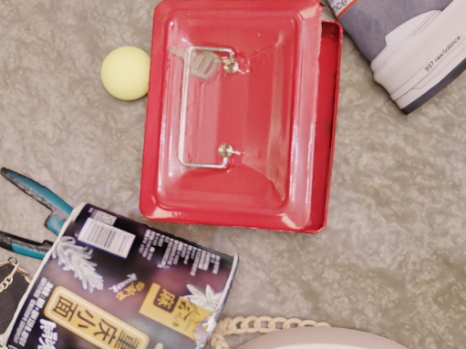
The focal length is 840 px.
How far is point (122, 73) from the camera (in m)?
0.598
